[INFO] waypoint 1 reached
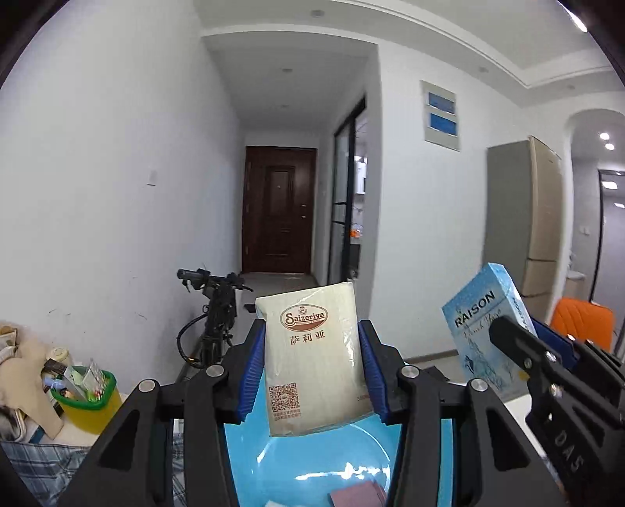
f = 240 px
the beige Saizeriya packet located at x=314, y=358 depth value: 10.0 centimetres
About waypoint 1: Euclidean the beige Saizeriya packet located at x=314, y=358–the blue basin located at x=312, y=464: 26.8 centimetres
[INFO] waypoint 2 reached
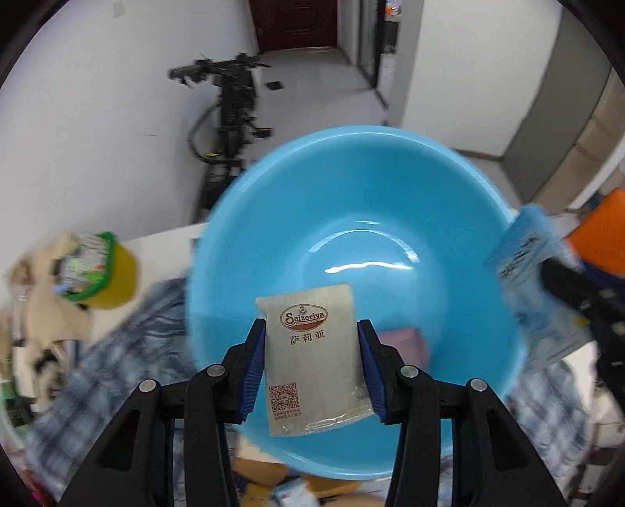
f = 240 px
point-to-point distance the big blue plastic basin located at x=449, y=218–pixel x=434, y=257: 5.6 centimetres
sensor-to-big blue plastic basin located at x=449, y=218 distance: 21.4 centimetres
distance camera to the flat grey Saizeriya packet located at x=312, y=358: 9.8 centimetres
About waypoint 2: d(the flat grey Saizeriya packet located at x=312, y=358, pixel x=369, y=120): 191.6 centimetres
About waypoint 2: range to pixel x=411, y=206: 23.3 centimetres
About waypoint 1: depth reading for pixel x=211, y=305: 91.3 centimetres
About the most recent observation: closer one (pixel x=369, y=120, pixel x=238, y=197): pixel x=238, y=197
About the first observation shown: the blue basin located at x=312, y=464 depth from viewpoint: 23.9 centimetres
